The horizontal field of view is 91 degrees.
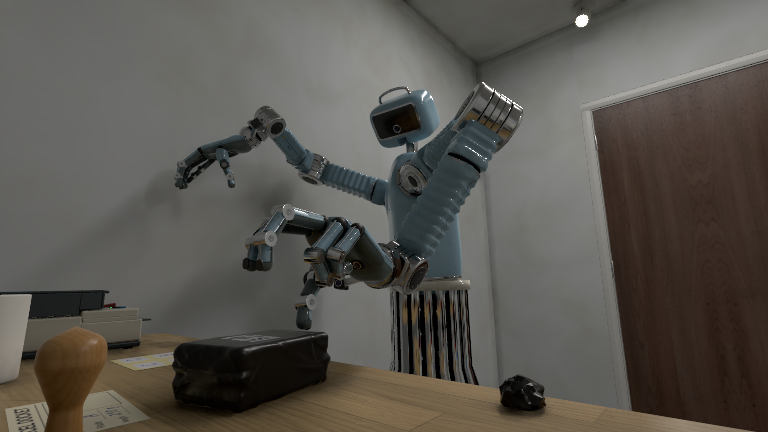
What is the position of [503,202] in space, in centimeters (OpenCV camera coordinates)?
(80.7, -9.1, 254.2)

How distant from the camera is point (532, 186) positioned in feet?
7.959

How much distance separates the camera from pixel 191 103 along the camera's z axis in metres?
1.152

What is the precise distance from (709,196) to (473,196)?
3.939 feet

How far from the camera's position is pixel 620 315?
2.041 metres

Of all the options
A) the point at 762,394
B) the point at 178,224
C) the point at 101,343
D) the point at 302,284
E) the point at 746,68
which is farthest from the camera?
the point at 746,68

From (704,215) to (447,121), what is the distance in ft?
4.662

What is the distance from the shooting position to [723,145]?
1849 mm

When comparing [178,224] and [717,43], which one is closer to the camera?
[178,224]

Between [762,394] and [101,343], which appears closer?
[101,343]

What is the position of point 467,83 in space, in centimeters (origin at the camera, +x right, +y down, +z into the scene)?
(59.3, -94.1, 267.1)

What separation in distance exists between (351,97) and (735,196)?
6.178ft

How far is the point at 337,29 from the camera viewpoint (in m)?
1.704

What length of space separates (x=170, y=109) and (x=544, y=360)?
2.284 metres

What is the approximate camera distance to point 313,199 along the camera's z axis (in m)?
1.464

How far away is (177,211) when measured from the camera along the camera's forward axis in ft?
3.539

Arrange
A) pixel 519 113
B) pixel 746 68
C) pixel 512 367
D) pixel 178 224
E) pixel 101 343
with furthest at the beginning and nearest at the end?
pixel 512 367 → pixel 746 68 → pixel 178 224 → pixel 519 113 → pixel 101 343

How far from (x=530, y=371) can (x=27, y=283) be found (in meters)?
2.368

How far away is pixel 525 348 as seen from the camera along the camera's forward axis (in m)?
2.330

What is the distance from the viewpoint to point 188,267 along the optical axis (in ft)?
3.545

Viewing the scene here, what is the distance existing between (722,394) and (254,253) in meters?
2.318

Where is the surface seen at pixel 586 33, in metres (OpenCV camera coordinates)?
(1.250, -1.127, 2.323)

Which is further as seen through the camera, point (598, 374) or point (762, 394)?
point (598, 374)
